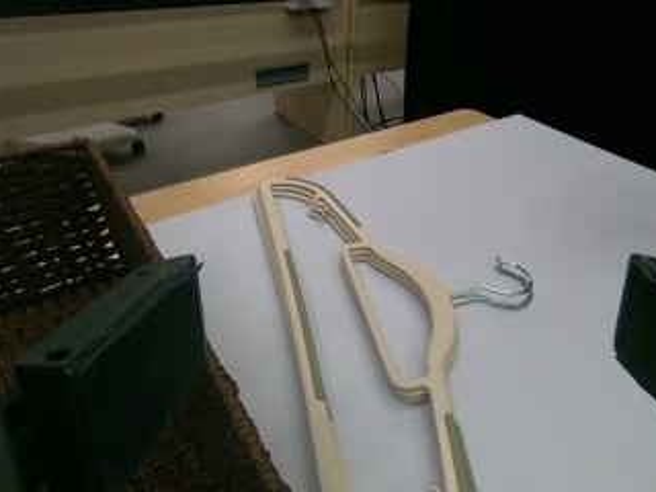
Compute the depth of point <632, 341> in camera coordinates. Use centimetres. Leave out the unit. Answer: 8
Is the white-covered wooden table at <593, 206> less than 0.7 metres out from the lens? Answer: yes
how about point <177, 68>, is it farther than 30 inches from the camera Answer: yes
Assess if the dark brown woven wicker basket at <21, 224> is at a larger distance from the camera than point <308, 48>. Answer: no
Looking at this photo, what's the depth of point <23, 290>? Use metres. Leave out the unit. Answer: 0.35
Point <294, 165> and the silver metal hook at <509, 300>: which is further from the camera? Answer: point <294, 165>
